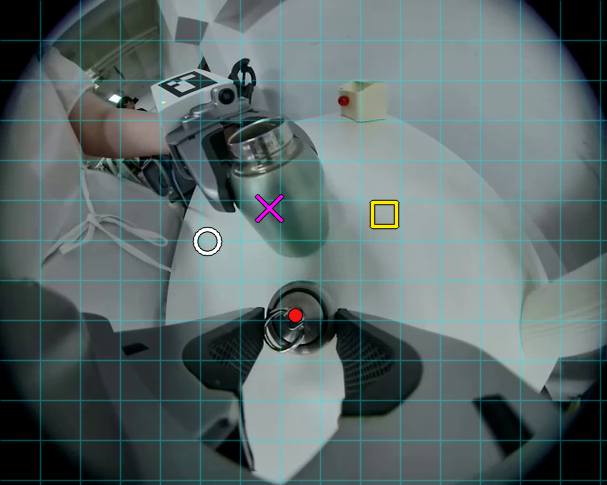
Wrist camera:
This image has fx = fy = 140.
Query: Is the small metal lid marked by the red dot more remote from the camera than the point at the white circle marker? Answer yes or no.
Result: no
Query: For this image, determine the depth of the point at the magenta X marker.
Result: about 8.2 centimetres
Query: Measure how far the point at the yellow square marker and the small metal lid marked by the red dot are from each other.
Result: about 16.5 centimetres
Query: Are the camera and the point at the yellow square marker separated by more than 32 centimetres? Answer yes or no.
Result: no
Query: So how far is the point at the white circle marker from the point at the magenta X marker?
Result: about 19.6 centimetres
